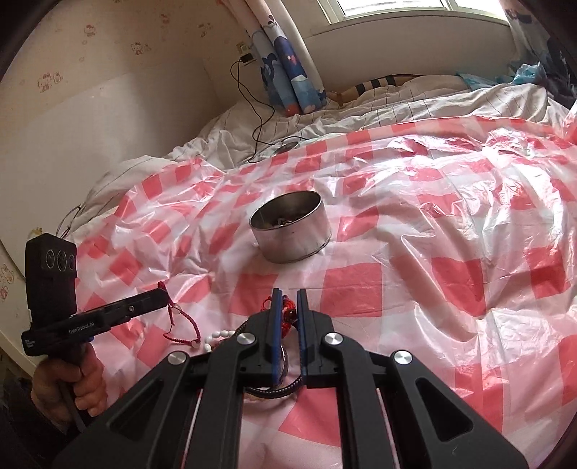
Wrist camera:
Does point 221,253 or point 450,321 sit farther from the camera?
Point 221,253.
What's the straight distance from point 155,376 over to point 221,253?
0.289 m.
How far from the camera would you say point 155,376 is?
0.055 m.
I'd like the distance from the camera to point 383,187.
0.298 m.
